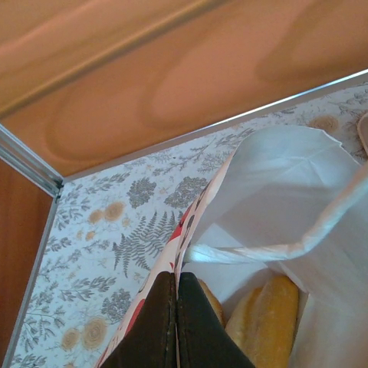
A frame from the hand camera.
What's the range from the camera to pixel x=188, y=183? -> Approx. 48.4 cm.
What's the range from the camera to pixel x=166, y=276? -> Approx. 8.6 cm.
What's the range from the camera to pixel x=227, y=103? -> Approx. 53.6 cm.
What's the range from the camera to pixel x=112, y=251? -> Approx. 46.9 cm.
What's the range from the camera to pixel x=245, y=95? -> Approx. 52.3 cm.
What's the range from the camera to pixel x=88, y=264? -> Approx. 47.4 cm.
